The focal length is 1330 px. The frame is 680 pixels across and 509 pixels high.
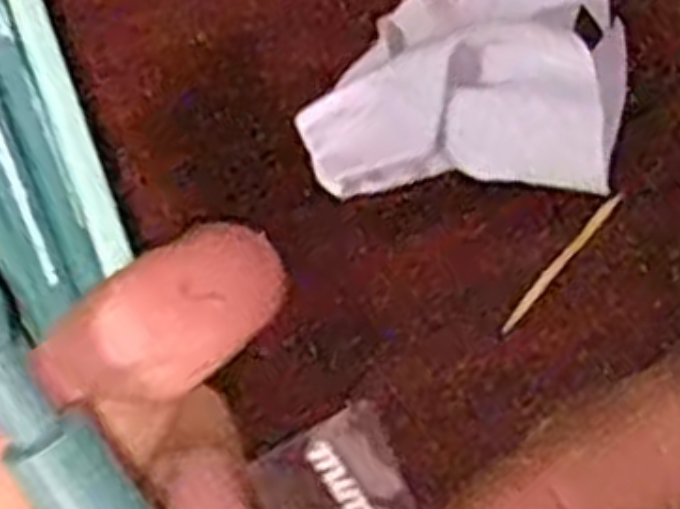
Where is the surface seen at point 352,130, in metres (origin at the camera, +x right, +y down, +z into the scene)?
(0.004, -0.036, 0.385)

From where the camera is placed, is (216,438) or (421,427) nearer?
(216,438)

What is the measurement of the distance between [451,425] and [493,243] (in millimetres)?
55

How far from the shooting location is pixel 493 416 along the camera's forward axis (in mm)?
374

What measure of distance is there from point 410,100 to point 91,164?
0.090 metres

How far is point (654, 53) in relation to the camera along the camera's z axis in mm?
422

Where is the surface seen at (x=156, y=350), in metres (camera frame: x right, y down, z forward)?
(-0.020, 0.011, 0.152)

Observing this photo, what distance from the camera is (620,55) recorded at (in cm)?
42.1

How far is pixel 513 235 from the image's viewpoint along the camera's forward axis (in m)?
0.387

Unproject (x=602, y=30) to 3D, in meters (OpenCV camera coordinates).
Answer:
(0.085, -0.073, 0.426)

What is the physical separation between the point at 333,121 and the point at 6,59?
9.7 centimetres

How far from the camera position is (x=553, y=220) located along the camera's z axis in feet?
1.261

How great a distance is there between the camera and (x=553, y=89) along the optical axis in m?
0.377

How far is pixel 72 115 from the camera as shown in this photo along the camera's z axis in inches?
14.13

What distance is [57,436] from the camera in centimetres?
14.6

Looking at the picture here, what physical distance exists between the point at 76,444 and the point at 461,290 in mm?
249

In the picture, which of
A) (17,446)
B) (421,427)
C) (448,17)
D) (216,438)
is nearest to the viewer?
(17,446)

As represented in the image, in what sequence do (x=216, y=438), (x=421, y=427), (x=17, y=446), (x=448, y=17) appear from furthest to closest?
(x=448, y=17) > (x=421, y=427) > (x=216, y=438) > (x=17, y=446)

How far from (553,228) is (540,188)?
0.012 m

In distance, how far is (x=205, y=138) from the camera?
1.342 ft

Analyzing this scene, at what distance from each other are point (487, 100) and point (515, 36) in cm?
2.1

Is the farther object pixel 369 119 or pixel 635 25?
pixel 635 25
